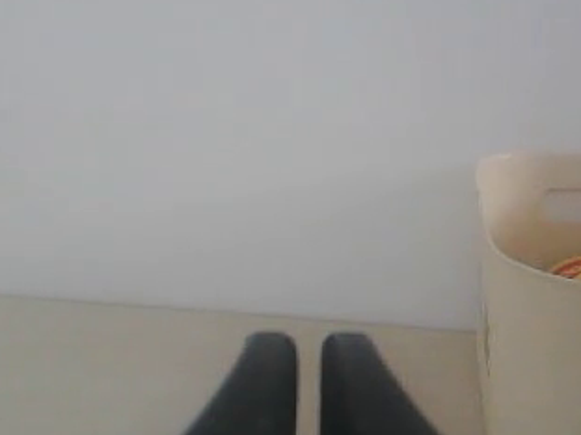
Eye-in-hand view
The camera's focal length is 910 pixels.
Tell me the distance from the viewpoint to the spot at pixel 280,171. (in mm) ~702 mm
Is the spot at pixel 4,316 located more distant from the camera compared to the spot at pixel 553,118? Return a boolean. true
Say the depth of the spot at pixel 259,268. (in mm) ~736 mm
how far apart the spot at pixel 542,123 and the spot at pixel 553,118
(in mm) ~9 mm
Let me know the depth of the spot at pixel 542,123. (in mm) ~652 mm
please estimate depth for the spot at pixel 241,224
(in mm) ~724 mm
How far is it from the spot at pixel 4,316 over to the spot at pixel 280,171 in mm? ~255 mm
